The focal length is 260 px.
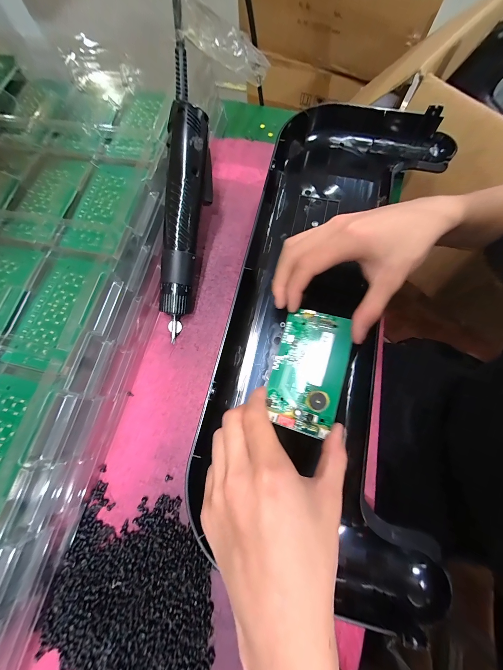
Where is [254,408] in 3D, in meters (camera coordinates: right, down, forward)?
(0.002, 0.054, 0.189)

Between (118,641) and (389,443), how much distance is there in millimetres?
349

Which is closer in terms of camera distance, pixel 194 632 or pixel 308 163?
pixel 194 632

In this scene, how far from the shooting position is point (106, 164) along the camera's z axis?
0.910 feet

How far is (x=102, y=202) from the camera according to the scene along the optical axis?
26.2 centimetres

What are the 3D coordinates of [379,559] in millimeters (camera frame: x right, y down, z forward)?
(102, 180, 205)

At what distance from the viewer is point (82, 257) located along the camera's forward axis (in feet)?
0.808

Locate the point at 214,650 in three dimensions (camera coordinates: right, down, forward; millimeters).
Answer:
(-29, 247, 199)

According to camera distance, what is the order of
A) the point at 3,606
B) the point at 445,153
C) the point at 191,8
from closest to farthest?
the point at 3,606
the point at 191,8
the point at 445,153

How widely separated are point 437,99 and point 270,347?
0.401m

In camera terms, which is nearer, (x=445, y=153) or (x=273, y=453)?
(x=273, y=453)

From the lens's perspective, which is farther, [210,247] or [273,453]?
[210,247]

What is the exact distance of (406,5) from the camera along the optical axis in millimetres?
609

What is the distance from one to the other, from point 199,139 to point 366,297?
214 mm

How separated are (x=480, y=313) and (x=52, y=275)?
2.156ft

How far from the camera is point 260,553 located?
0.140 metres

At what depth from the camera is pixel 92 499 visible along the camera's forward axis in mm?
231

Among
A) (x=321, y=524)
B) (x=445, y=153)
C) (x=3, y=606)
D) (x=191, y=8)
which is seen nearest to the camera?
(x=321, y=524)

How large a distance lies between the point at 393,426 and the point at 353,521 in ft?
0.653

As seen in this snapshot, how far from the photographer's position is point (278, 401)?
0.724ft

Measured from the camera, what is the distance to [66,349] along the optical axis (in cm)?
21.5

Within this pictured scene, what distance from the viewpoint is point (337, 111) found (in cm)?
31.6

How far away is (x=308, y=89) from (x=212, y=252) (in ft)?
3.031
